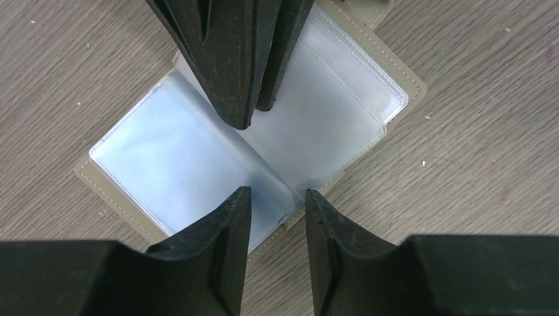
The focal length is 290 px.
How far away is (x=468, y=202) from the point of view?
147 mm

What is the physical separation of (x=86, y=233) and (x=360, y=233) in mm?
158

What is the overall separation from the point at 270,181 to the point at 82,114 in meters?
0.11

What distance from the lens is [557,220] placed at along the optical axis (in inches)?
5.64

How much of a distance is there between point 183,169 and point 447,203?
13.5 centimetres

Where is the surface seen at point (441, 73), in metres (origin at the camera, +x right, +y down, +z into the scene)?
(0.082, -0.043, 0.147)

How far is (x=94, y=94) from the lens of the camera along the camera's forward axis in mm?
165

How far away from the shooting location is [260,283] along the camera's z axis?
159mm

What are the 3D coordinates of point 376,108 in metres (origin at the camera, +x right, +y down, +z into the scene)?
(0.045, -0.023, 0.137)

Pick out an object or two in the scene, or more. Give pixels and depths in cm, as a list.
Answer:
- table (483, 166): 14.6 cm
- opened card holder (191, 156): 14.9 cm

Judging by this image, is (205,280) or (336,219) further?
(336,219)

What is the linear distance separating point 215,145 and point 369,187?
0.268 ft

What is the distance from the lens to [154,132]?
0.15 metres

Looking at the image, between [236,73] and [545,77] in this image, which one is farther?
[545,77]

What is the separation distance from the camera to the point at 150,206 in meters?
0.15

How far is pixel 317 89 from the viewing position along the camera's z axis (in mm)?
140

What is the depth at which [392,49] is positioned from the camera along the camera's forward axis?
0.488 ft

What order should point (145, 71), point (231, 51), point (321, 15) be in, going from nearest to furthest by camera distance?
point (231, 51) < point (321, 15) < point (145, 71)
